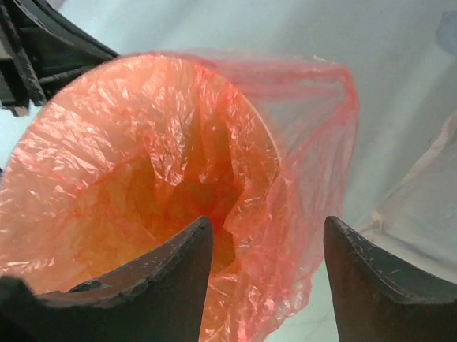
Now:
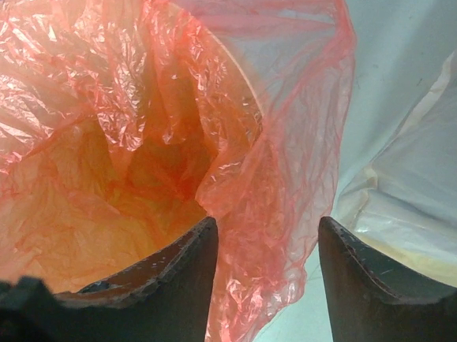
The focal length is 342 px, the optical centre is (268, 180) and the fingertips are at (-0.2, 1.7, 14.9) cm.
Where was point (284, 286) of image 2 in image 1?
[292, 295]
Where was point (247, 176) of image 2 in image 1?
[266, 206]
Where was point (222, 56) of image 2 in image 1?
[252, 114]
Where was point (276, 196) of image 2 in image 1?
[290, 221]
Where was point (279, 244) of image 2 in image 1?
[291, 259]
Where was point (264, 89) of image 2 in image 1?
[282, 140]
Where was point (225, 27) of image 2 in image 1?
[256, 93]
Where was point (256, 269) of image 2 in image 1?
[271, 278]
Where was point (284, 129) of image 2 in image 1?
[298, 171]
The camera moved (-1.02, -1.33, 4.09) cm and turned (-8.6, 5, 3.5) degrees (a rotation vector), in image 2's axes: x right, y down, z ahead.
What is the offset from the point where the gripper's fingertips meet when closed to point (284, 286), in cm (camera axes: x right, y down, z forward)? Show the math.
In image 1: (292, 295)
Lens distortion: small
With the camera's turn undone = (292, 295) rotated by (8.6, -5, -3.5) degrees = (267, 239)
Shift in y = 239 - 286 = -47 px
Pixels from centre = 239 - 180 = 59 px
Depth = (focal length * move down - pixels from centre * move ahead) / shift = (342 * (-1.33) - 59 * 4.09) / (-47) = (-454.86 - 241.31) / (-47) = -696.17 / (-47) = 14.8 cm
Right of the camera = (x - centre x) * depth / focal length = (284 - 268) * 14.8 / 342 = 0.7 cm
Down from the camera = (y - centre y) * depth / focal length = (286 - 180) * 14.8 / 342 = 4.6 cm
Offset = (right, down, depth) - fingertips = (0.7, 4.6, 14.8) - (-0.2, 1.7, 14.9) = (0.9, 2.9, -0.1) cm
Would closing now pinch that exact spot? maybe
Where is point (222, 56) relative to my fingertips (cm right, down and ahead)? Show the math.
In image 1: (252, 114)
Lens distortion: small
With the camera's turn undone = (252, 114) rotated by (8.6, -5, -3.5) degrees = (215, 60)
Shift in x = 215 - 222 = -7 px, too small to triangulate
Depth ≈ 16.3 cm
Right of the camera = (x - centre x) * depth / focal length = (222 - 268) * 16.3 / 342 = -2.2 cm
Down from the camera = (y - centre y) * depth / focal length = (56 - 180) * 16.3 / 342 = -5.9 cm
Offset = (right, down, depth) - fingertips = (-2.2, -5.9, 16.3) - (-0.2, 1.7, 14.9) = (-2.0, -7.6, 1.4) cm
Would closing now pinch that exact spot? no
